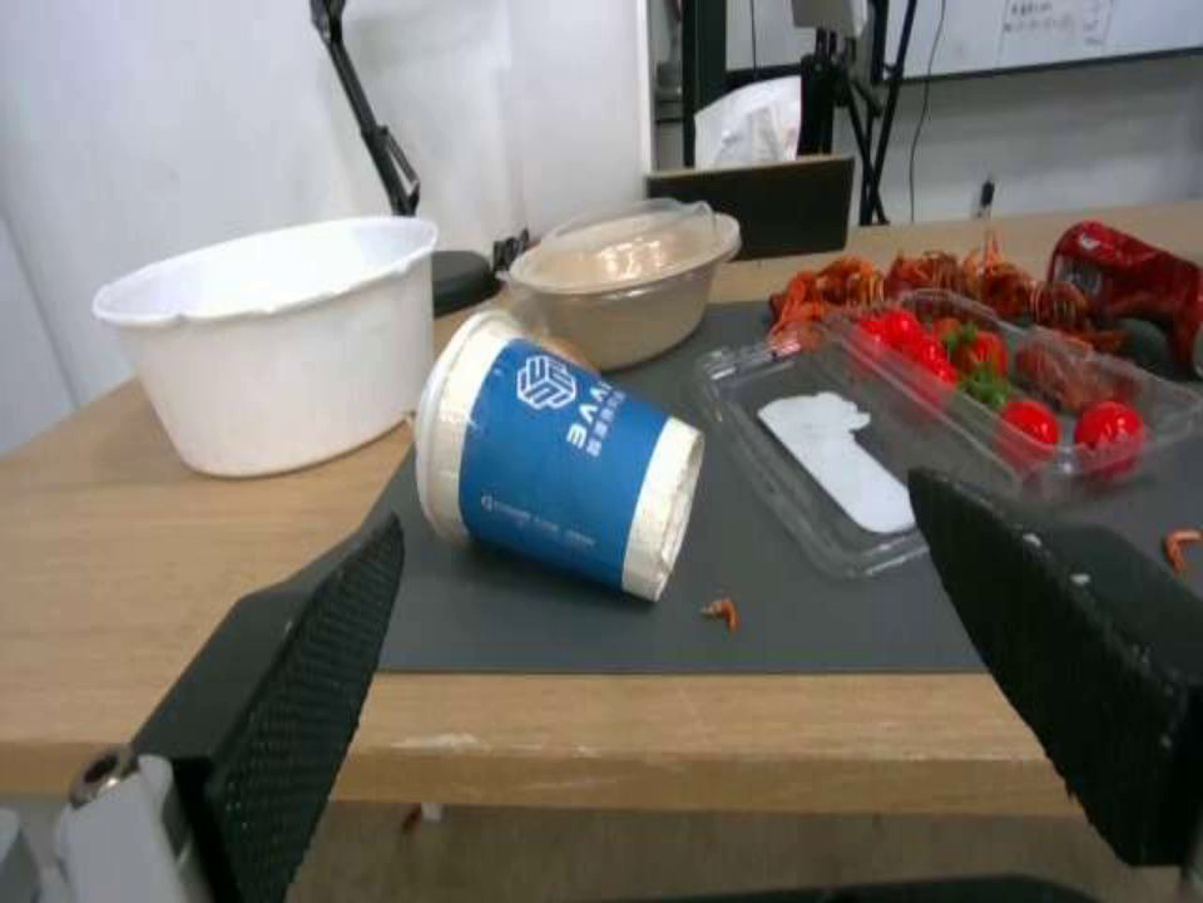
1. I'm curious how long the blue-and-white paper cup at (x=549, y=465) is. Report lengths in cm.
Probably 13.1 cm.
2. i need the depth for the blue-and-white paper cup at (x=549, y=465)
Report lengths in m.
Close to 0.267 m.
